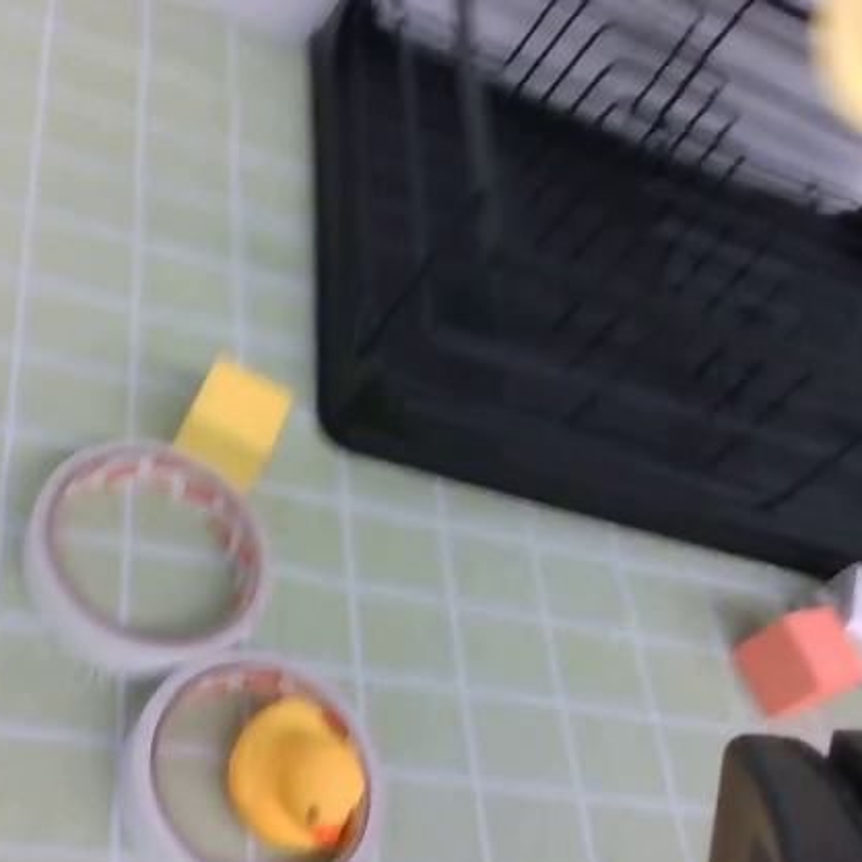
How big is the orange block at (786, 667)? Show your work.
Physical span: about 4.8 cm
Endpoints: (751, 685), (848, 637)
Span in the image = sqrt((848 - 751)^2 + (685 - 637)^2) = 108 px
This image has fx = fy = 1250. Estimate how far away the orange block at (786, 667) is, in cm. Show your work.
Depth = focal length * physical span / span in the image = 1250 * 4.8 / 108 = 55.6 cm
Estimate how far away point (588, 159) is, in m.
0.768
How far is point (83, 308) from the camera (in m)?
0.533
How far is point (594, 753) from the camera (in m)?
0.522
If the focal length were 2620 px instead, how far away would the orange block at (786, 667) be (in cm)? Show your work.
Depth = focal length * physical span / span in the image = 2620 * 4.8 / 108 = 116.4 cm
